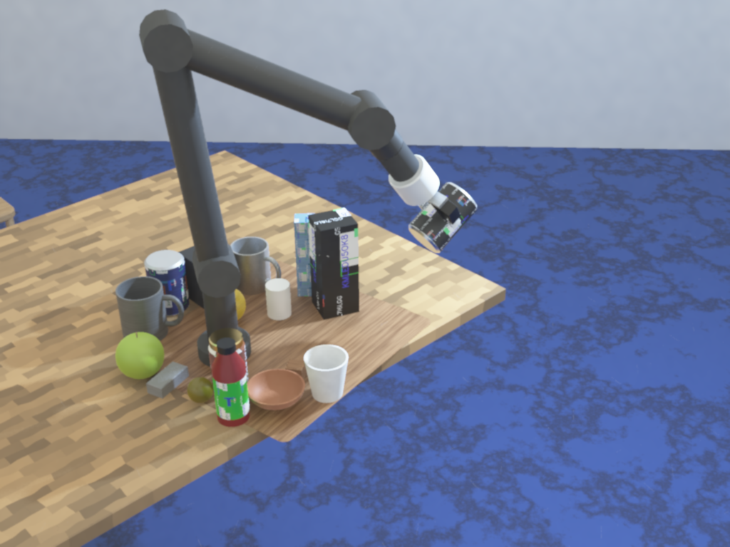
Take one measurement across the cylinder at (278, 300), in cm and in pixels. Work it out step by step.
Real size ≈ 7.9 cm
Opposite edges: (277, 278), (279, 319)
Size in pixels = √((279 − 277)² + (319 − 278)²) = 41 px
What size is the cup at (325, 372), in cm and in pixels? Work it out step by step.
Real size ≈ 9.8 cm
Opposite edges: (325, 345), (325, 402)
Size in pixels = 402 − 345 = 57 px
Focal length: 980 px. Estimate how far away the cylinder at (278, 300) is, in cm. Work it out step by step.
Distance from the camera = focal length × real size / size in pixels = 980 × 7.9 / 41 = 188.8 cm
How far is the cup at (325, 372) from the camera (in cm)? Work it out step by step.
Distance from the camera = focal length × real size / size in pixels = 980 × 9.8 / 57 = 168.5 cm
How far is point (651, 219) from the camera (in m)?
4.15
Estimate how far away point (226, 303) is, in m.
1.69
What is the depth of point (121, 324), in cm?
179.8
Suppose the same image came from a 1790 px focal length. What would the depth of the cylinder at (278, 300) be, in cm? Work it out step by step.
Distance from the camera = focal length × real size / size in pixels = 1790 × 7.9 / 41 = 344.9 cm
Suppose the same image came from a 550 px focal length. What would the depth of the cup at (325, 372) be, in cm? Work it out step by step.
Distance from the camera = focal length × real size / size in pixels = 550 × 9.8 / 57 = 94.6 cm
